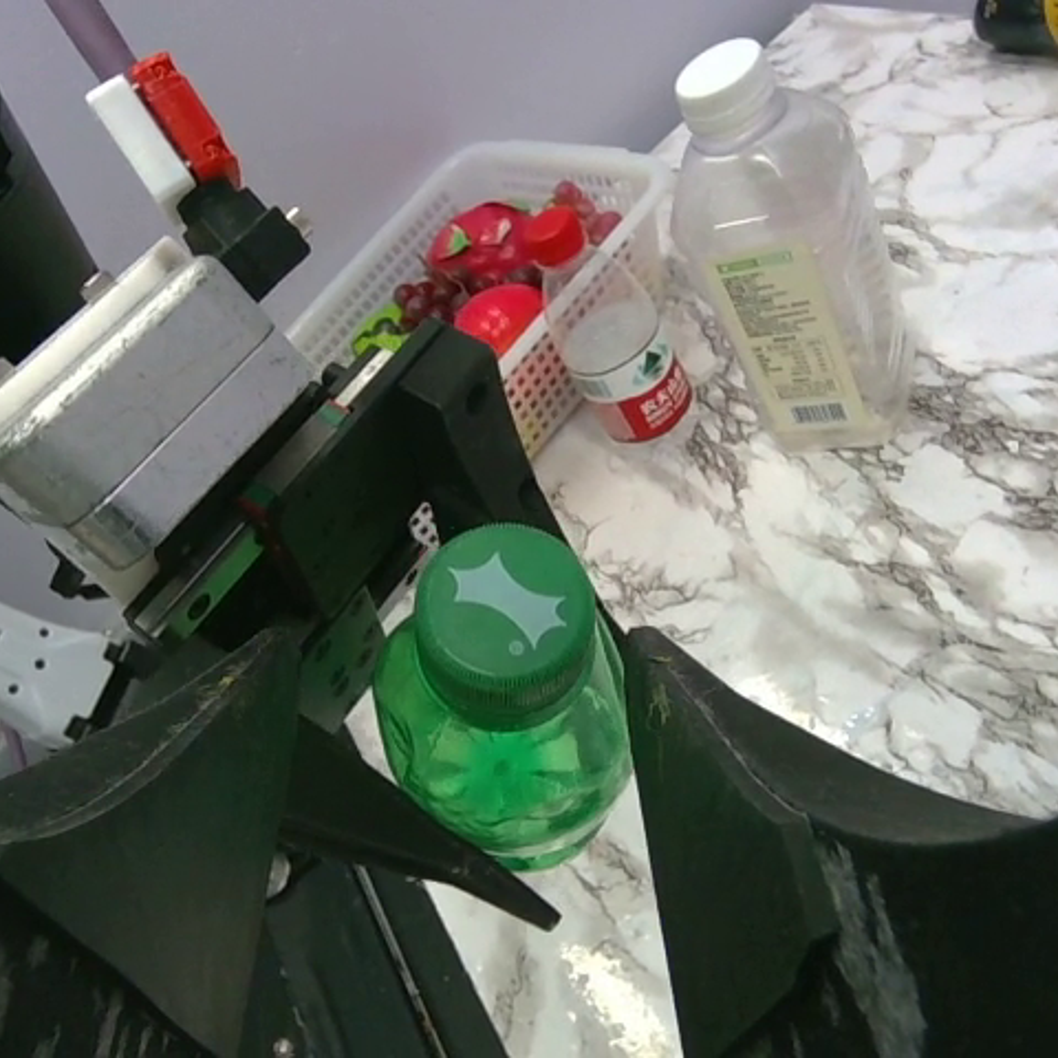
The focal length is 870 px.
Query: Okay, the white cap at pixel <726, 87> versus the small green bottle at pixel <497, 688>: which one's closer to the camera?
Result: small green bottle
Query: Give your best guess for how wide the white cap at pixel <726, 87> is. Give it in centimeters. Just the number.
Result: 3.9
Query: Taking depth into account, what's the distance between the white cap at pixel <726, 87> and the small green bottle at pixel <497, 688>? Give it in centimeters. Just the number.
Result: 32.3
